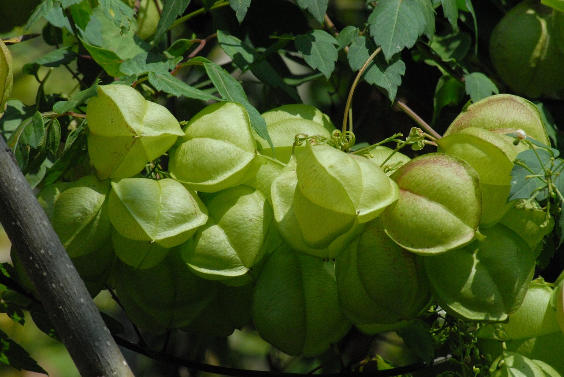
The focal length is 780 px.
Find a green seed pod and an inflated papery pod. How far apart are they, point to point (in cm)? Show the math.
Green seed pod: pixel (380, 280), depth ≈ 30.9 cm
Inflated papery pod: pixel (483, 276), depth ≈ 30.7 cm
Gap across the image ≈ 4.0 cm
Depth gap = 30.9 - 30.7 = 0.2 cm
Straight-line distance = √(gap across the image² + depth gap²) = √(4.0² + 0.2²) = 4.0 cm
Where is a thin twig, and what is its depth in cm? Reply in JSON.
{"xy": [417, 118], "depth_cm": 37.5}
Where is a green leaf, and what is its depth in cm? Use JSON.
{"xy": [236, 96], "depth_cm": 35.2}
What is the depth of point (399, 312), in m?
0.313
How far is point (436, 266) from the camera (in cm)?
31.0
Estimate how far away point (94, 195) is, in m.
0.315
